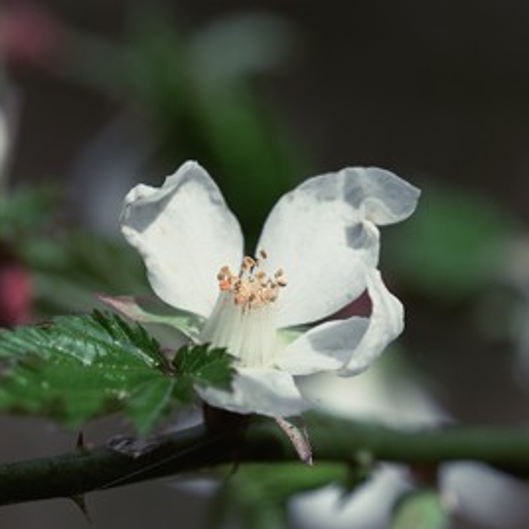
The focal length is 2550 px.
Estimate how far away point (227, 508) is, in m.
0.382
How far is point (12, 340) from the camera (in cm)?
25.6
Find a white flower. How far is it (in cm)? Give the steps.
Location: (275, 281)
Edges: (129, 241), (401, 304)
Size in the image = sqrt((401 - 129)^2 + (304 - 241)^2) = 279 px
True size: about 3.1 cm
Distance = focal length * true size / size in the image = 2550 * 3.1 / 279 = 28.3 cm
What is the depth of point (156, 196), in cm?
27.7
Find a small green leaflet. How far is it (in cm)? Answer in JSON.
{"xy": [93, 372], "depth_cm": 25.9}
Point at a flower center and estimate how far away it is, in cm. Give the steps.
Location: (245, 312)
Edges: (241, 364), (261, 251)
Size in the image = sqrt((261 - 241)^2 + (364 - 251)^2) = 115 px
True size: about 1.3 cm
Distance = focal length * true size / size in the image = 2550 * 1.3 / 115 = 28.8 cm
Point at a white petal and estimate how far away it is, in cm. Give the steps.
Location: (330, 237)
Edges: (279, 324), (381, 170)
Size in the image = sqrt((381 - 279)^2 + (324 - 170)^2) = 185 px
True size: about 2.1 cm
Distance = focal length * true size / size in the image = 2550 * 2.1 / 185 = 28.9 cm
